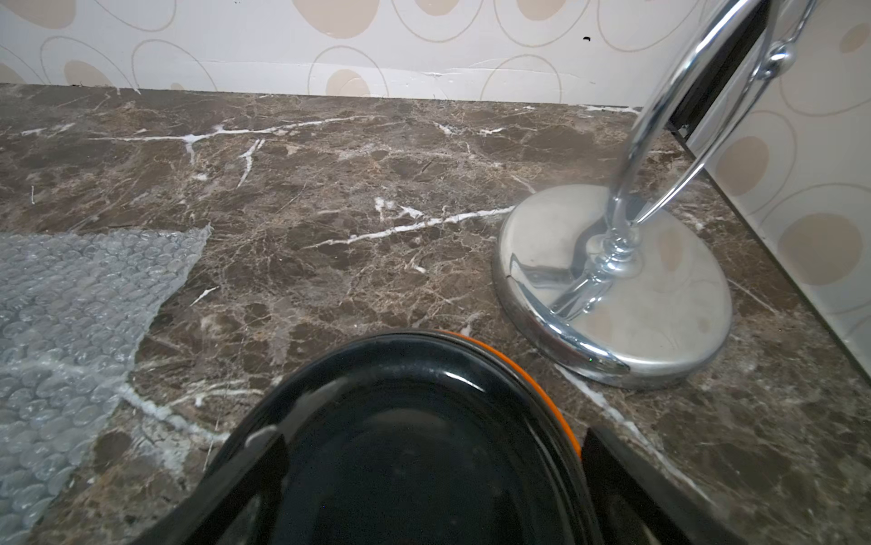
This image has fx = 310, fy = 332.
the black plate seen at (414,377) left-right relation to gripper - Left
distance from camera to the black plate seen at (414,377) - 6 inches
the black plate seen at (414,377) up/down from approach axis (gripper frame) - 1 inch down
